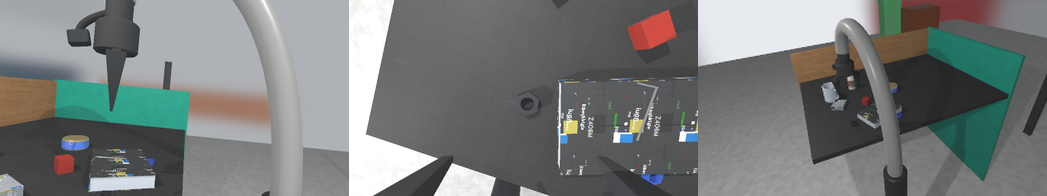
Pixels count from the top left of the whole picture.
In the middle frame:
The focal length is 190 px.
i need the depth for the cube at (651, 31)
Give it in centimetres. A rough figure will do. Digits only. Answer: 23
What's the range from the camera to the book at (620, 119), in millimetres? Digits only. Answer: 263
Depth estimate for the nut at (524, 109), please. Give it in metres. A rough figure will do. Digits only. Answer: 0.28
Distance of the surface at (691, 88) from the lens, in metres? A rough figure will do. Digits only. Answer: 0.25
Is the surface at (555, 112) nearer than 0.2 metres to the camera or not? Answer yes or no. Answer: no
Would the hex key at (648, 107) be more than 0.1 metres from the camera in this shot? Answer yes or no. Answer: yes
